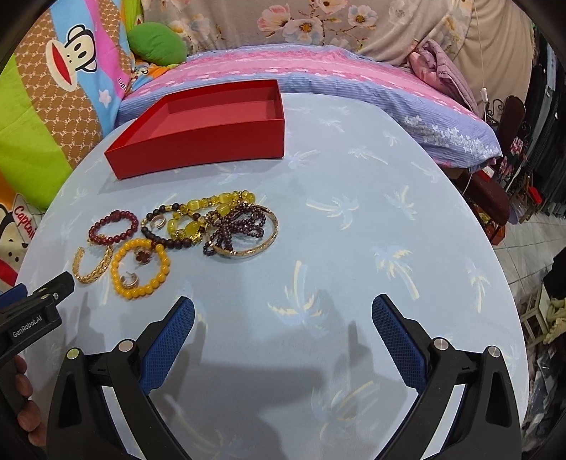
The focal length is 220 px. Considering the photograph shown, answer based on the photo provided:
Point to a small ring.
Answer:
(158, 221)

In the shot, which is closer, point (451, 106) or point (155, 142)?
point (155, 142)

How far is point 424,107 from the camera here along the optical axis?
17.82 inches

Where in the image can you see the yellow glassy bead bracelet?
(207, 212)

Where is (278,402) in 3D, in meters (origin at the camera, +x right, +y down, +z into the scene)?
(-0.003, 0.106, 0.106)

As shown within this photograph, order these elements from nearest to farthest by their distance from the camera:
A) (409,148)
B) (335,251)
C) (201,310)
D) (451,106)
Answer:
(201,310) → (335,251) → (409,148) → (451,106)

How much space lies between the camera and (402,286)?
155 millimetres

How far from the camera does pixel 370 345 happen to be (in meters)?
0.128

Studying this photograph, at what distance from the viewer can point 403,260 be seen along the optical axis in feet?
0.558

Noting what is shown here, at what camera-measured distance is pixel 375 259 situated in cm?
17.1

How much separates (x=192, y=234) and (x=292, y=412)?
0.159m

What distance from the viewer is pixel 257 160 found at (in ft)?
0.840

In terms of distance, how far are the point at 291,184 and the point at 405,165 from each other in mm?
168

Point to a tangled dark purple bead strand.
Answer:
[236,226]

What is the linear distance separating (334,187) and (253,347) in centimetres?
17.2

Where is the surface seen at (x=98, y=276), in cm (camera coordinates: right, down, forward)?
(-18.0, 4.3, 15.6)

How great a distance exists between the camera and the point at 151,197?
0.221m

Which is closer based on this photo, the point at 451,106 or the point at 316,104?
the point at 316,104

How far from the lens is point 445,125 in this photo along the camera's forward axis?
1.496 feet

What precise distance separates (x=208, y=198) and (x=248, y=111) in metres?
0.244
